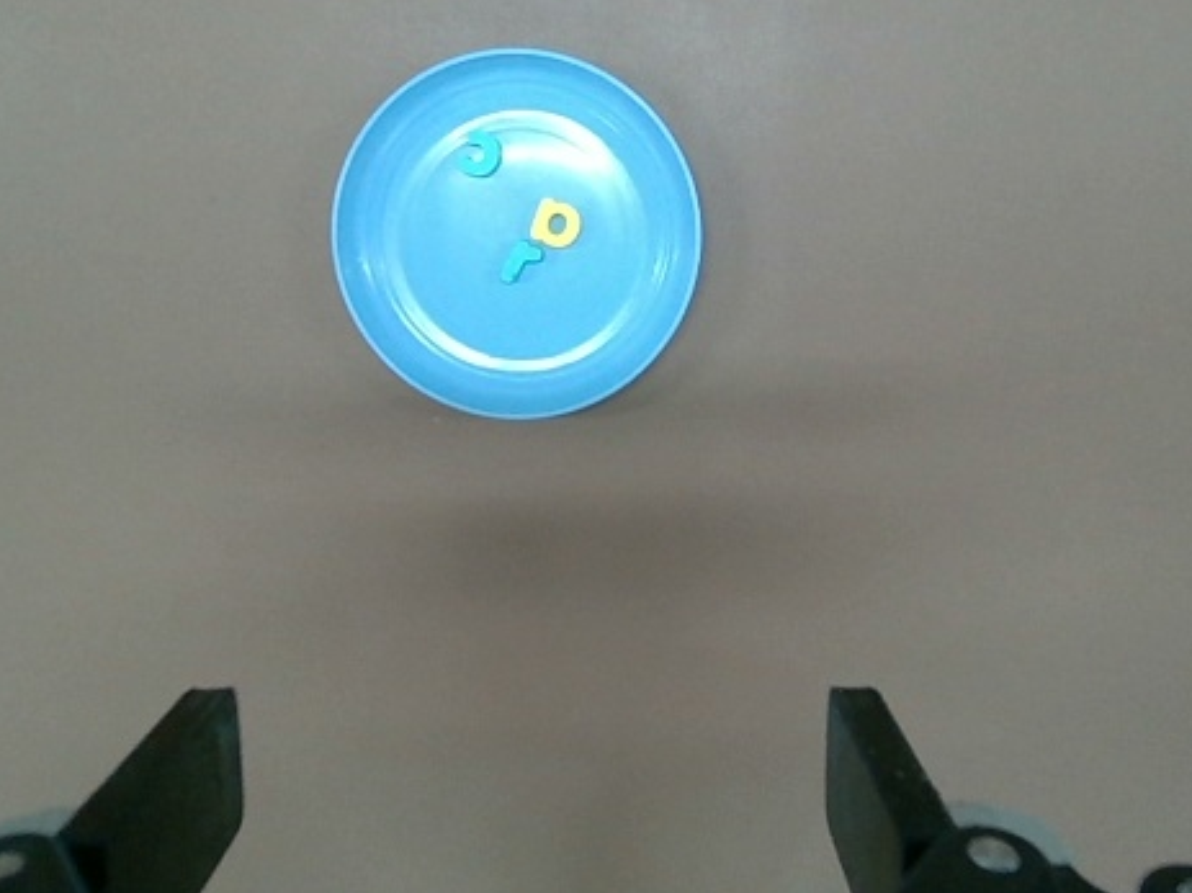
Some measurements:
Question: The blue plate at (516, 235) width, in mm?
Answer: 199 mm.

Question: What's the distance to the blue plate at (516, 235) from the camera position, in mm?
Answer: 552 mm.

